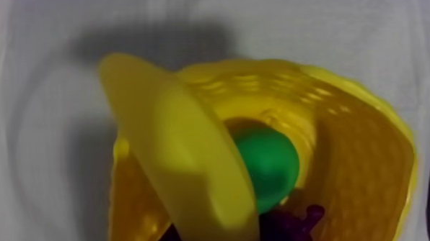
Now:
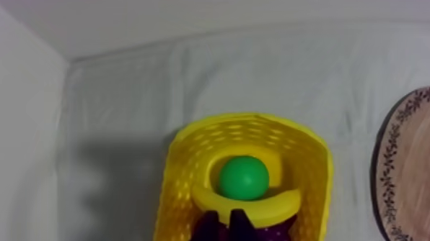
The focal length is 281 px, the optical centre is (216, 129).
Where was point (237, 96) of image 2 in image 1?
[252, 18]
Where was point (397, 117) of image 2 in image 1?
out of view
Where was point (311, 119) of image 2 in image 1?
[366, 67]
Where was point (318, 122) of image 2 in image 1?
[376, 73]
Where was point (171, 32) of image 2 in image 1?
out of view
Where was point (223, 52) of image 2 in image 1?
out of view
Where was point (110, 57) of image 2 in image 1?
out of view
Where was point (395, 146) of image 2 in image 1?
out of view
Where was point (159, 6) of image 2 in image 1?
out of view
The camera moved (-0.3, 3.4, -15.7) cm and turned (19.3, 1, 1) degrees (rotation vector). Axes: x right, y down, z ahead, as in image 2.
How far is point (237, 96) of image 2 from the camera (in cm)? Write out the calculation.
Match in image 1: (252, 18)
Lens distortion: too large to triangulate
Estimated depth ~ 43.0 cm
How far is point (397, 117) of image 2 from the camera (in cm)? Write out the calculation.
Match in image 1: out of view, so can't triangulate
Estimated depth ~ 36.6 cm
